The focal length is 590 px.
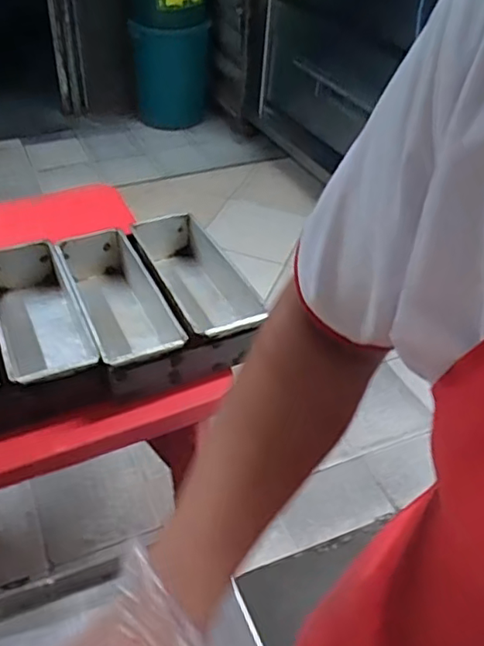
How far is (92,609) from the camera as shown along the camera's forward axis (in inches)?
20.56

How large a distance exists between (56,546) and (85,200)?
3.079 feet

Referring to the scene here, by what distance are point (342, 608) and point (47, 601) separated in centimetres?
27.2

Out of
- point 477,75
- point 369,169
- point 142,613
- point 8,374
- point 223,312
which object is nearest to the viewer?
point 477,75

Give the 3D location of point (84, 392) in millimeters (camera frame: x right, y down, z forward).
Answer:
(-242, 105, 884)

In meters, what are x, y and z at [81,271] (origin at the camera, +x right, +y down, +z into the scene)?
(-0.322, -0.103, 1.156)

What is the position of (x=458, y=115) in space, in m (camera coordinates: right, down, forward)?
(0.087, -0.084, 0.245)

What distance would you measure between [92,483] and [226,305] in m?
0.792

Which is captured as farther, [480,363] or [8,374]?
[8,374]

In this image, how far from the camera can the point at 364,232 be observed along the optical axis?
1.095 ft

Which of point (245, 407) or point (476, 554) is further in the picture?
point (245, 407)

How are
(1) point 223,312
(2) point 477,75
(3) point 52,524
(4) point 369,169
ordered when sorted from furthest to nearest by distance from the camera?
(3) point 52,524
(1) point 223,312
(4) point 369,169
(2) point 477,75

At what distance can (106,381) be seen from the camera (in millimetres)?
890

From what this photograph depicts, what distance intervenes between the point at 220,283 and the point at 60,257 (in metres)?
0.309

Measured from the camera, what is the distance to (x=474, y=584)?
292mm

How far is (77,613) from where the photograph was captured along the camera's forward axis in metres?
0.521

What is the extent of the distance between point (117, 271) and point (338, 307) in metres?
0.863

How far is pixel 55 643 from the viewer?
1.636 ft

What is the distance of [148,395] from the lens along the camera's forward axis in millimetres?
954

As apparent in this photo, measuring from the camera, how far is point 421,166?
270 mm

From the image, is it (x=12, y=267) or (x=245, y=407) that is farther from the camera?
(x=12, y=267)

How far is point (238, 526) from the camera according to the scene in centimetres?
39.5

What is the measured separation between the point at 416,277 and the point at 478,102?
78 millimetres
